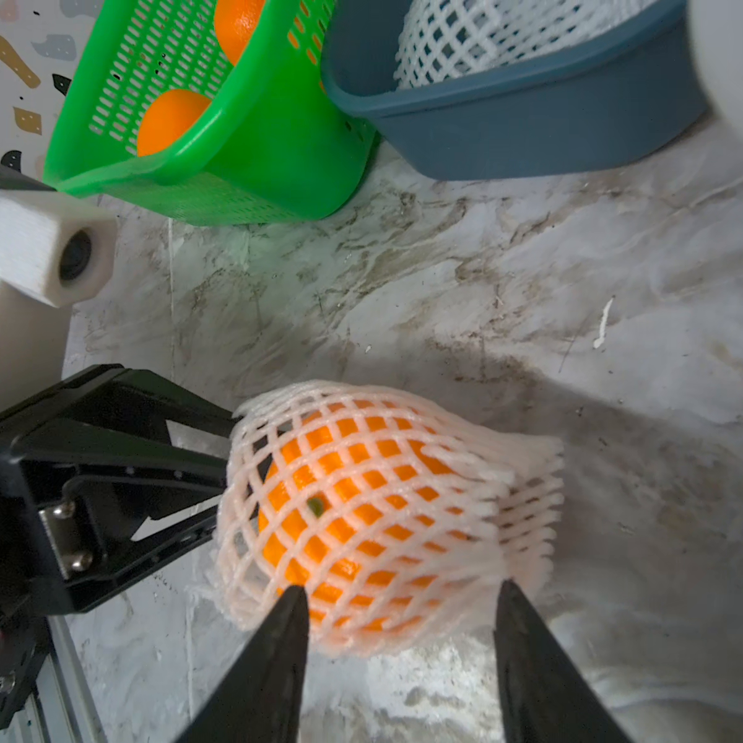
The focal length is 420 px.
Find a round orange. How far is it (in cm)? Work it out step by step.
Pixel: (176, 109)
Opposite edges: (136, 150), (194, 92)
Span in pixels = √((194 − 136)² + (150 − 92)²) = 82 px
Physical span ≈ 5.6 cm
Depth = focal length × physical span ÷ span in pixels = 420 × 5.6 ÷ 82 = 28.7 cm
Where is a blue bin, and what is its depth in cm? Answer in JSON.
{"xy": [577, 109], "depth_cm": 13.9}
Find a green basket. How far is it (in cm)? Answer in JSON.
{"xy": [267, 161], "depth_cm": 20.2}
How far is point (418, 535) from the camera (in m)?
0.114
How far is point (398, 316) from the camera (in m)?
0.211
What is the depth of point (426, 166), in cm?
19.9
